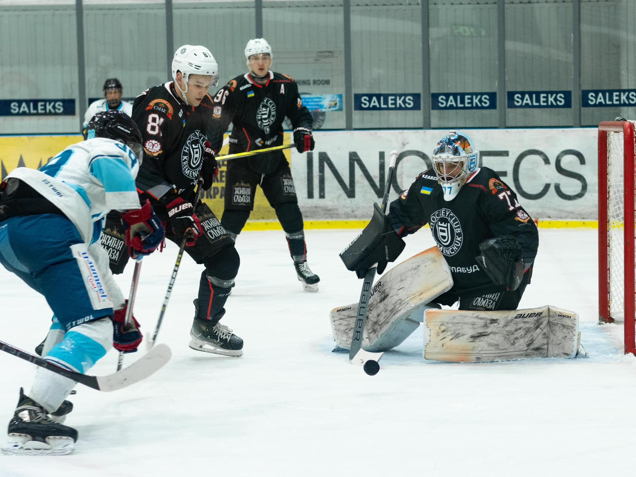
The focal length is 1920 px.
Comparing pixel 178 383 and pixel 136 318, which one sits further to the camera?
pixel 136 318

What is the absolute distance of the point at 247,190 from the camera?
1175 centimetres

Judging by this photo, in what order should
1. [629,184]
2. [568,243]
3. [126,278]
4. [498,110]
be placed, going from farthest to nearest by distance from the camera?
[498,110] → [568,243] → [126,278] → [629,184]

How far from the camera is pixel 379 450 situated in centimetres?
554

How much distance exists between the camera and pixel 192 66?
25.5 ft

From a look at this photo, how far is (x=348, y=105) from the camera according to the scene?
62.4 feet

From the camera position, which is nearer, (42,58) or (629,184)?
(629,184)

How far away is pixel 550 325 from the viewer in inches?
307

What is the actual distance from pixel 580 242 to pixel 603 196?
18.7 feet

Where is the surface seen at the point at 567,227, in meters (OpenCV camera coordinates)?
(2.20, -0.09, 16.94)

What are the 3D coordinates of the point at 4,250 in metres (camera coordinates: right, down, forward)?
(-0.94, 0.04, 5.74)

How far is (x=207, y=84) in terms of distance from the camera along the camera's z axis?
314 inches

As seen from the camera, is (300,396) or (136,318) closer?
(300,396)

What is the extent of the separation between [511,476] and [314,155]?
12588 mm

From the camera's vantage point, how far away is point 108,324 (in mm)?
5734

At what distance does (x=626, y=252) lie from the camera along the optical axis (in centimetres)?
806

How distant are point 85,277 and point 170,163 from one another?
2.34m

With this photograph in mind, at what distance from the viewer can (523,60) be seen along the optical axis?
19000 mm

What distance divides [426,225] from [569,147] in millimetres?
1773

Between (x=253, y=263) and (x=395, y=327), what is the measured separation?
5832 mm

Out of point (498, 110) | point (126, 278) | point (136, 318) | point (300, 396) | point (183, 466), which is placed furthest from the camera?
point (498, 110)

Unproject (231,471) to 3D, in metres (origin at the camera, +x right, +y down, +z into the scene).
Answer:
(-0.23, 0.63, 5.23)

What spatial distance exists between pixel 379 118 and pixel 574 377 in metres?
12.0
